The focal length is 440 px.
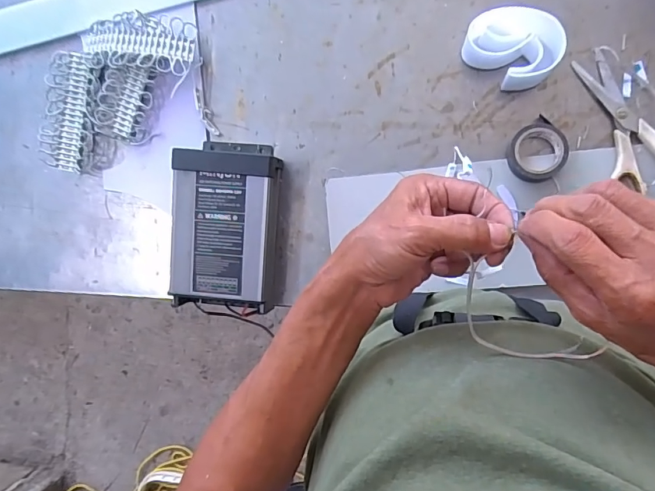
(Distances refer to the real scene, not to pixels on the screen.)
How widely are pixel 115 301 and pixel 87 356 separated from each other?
0.24 metres

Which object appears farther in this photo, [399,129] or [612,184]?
[399,129]

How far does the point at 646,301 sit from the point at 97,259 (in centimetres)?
57.7

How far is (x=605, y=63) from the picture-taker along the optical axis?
1.446ft

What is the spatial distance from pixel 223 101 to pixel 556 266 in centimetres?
41.7

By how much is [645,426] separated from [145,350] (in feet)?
4.63

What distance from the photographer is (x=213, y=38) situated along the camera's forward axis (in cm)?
52.6

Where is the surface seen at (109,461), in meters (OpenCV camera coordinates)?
(-0.698, 0.698, 1.439)

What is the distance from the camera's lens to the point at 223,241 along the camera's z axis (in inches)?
19.20

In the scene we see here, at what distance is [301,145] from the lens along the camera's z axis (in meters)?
0.51

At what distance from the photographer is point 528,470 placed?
23.1 cm

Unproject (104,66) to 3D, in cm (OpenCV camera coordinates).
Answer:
(-25.8, -20.9, 53.3)

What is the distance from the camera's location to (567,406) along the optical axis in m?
0.26

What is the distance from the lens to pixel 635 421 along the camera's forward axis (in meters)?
0.26

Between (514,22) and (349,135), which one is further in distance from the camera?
(349,135)

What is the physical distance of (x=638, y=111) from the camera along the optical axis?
436mm

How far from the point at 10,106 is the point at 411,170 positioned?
0.52m

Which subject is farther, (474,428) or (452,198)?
(452,198)

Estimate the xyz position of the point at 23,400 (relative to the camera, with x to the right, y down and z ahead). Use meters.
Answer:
(-0.995, 0.512, 1.493)

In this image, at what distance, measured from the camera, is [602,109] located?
44.2 cm

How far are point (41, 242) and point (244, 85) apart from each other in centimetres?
33.0

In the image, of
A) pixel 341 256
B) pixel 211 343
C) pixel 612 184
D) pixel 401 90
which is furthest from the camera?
pixel 211 343

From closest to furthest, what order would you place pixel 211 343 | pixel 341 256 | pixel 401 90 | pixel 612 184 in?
1. pixel 612 184
2. pixel 341 256
3. pixel 401 90
4. pixel 211 343
